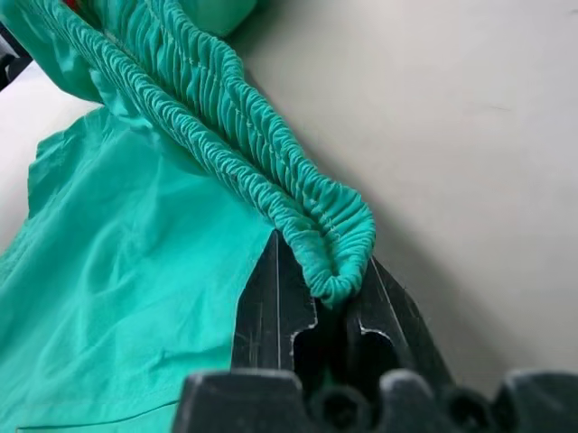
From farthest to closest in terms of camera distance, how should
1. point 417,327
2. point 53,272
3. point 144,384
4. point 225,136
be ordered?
1. point 53,272
2. point 144,384
3. point 225,136
4. point 417,327

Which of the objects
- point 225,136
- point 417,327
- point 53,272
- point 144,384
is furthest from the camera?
point 53,272

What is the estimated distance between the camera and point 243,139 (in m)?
0.088

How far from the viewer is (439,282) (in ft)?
0.331

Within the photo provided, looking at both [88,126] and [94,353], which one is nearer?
[94,353]

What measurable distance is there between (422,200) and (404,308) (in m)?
0.061

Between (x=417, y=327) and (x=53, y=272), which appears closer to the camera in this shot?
(x=417, y=327)

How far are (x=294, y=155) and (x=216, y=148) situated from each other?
1.9cm

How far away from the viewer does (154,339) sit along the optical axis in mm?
136

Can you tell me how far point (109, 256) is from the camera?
179 millimetres

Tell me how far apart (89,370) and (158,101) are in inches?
4.56

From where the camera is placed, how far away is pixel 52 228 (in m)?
0.207

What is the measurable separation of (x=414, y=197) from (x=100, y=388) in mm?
137

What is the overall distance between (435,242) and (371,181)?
3.2 centimetres

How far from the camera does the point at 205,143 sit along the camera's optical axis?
8.5cm

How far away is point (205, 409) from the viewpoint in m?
0.047

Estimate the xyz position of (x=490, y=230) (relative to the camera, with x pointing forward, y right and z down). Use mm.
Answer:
(103, 59, 4)

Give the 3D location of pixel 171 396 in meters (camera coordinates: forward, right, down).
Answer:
(0.124, -0.041, 0.063)

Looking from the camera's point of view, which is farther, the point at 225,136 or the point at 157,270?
the point at 157,270

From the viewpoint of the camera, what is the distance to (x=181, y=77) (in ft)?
0.319

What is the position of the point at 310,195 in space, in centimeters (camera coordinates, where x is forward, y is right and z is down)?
(7.8, 0.5, -0.5)

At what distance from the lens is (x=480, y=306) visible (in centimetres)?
9.4

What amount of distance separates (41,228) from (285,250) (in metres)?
0.208
